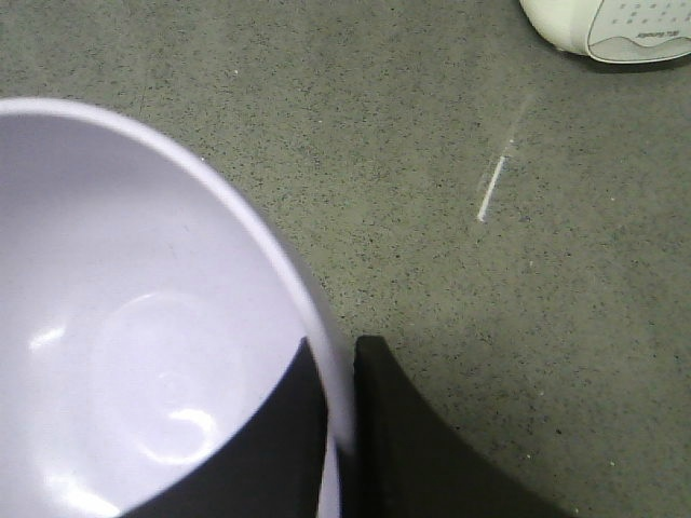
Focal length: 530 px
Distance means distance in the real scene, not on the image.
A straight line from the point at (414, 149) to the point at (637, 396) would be 11 inches long.
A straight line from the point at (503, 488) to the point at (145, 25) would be 25 inches long.
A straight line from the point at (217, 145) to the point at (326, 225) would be 5 inches long.
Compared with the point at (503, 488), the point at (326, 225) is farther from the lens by 16 inches.
